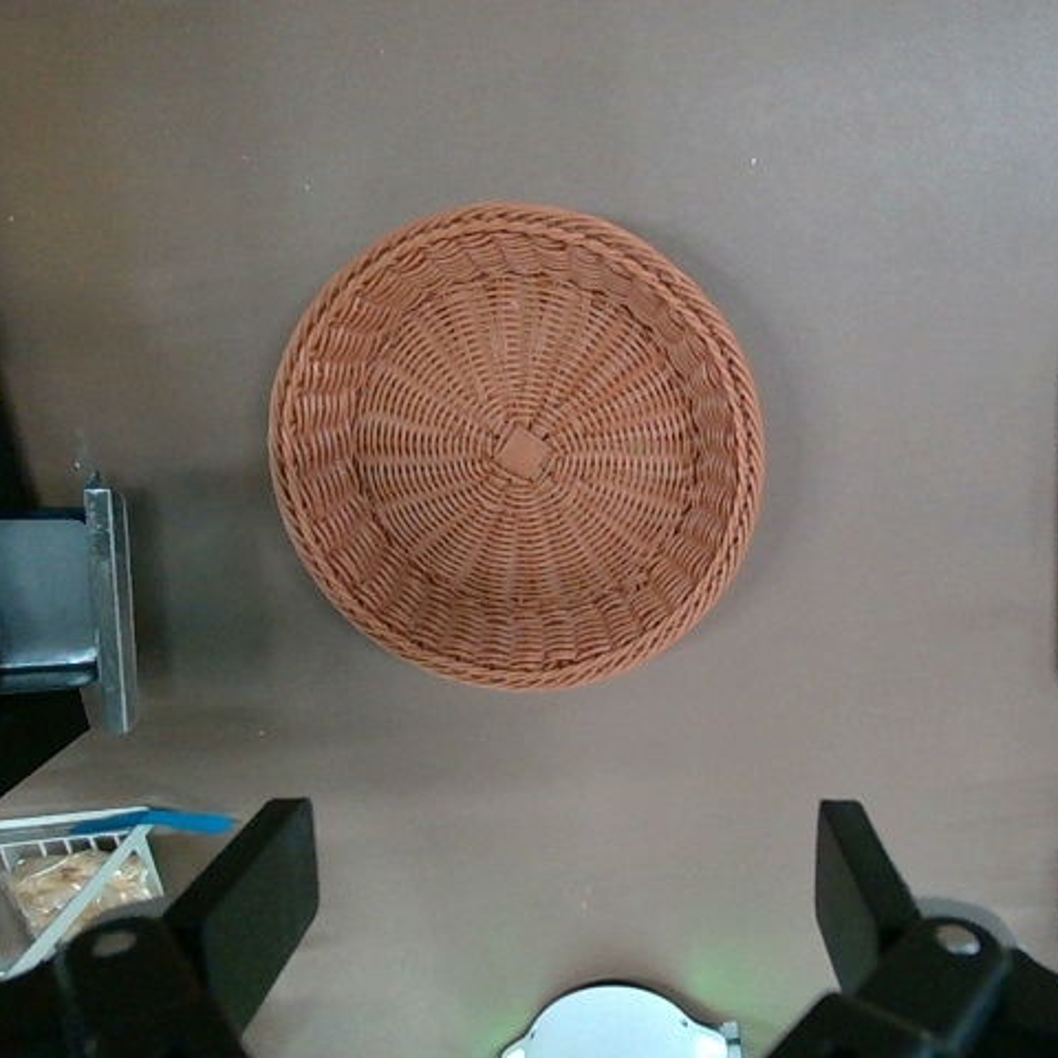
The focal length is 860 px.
Q: Does the round reddish-brown wicker basket located at <514, 435> have a width larger than 18 in?
A: no
Q: What's the z-distance of the round reddish-brown wicker basket located at <514, 435> from the camera?
A: It's about 21 in away.
